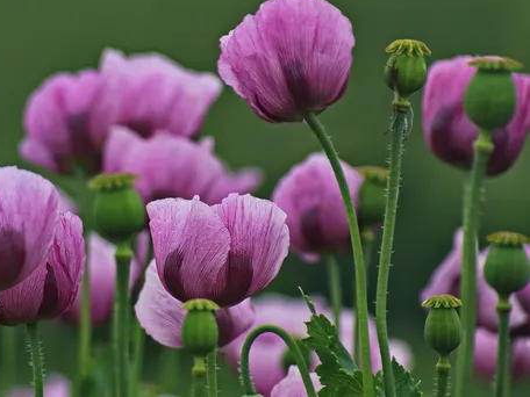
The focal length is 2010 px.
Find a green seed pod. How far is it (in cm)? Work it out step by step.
Position in the image: (491, 93)
Opposite edges: (486, 129), (496, 58)
Size in the image = sqrt((496 - 486)^2 + (129 - 58)^2) = 72 px
Actual size ≈ 3.7 cm
Distance = focal length * actual size / size in the image = 2010 * 3.7 / 72 = 103.3 cm
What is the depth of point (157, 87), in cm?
145.1
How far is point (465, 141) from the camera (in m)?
1.196
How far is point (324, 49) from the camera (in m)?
0.977
